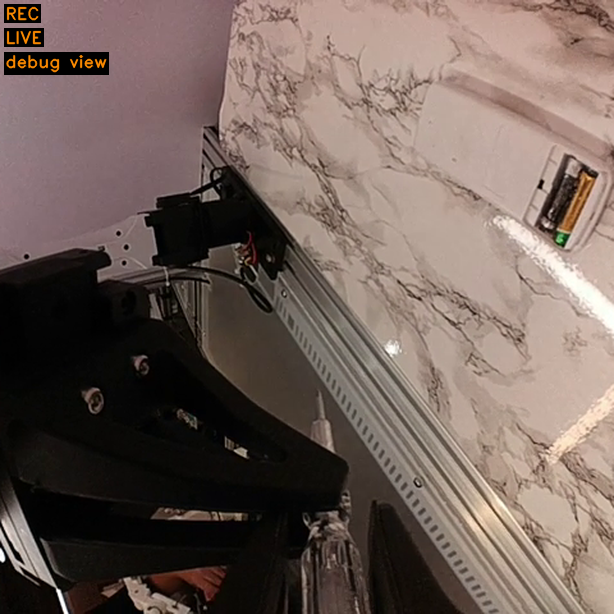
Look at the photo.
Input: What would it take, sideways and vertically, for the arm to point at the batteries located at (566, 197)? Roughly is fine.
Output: Roughly 0.13 meters right and 0.05 meters up.
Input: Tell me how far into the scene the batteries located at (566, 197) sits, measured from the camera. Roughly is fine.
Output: I'd estimate 0.20 meters.
